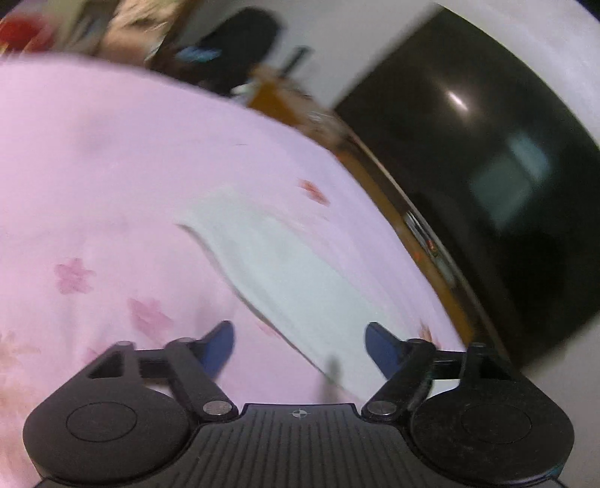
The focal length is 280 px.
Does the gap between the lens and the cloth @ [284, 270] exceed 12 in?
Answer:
Nope
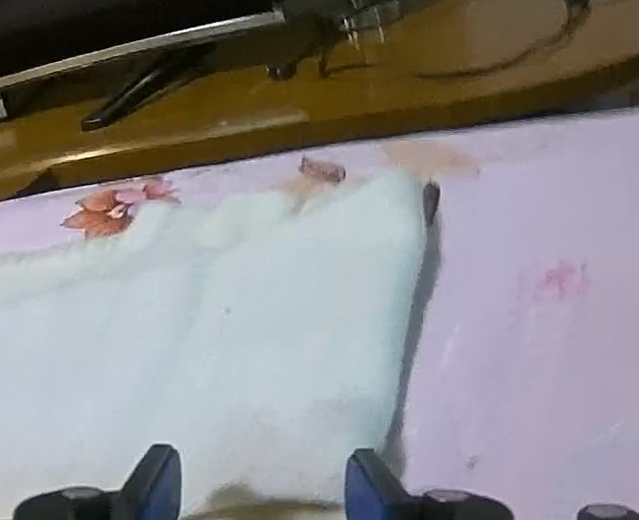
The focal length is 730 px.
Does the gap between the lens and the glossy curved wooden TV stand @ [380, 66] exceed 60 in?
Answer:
Nope
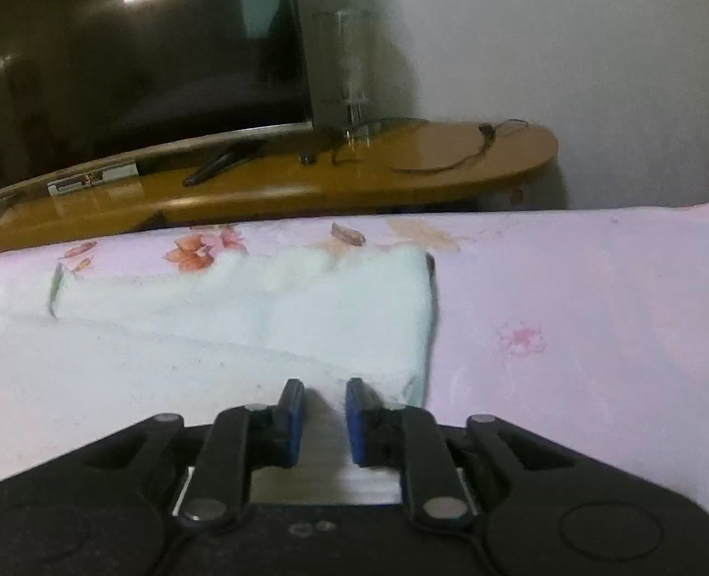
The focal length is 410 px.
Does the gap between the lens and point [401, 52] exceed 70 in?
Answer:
Nope
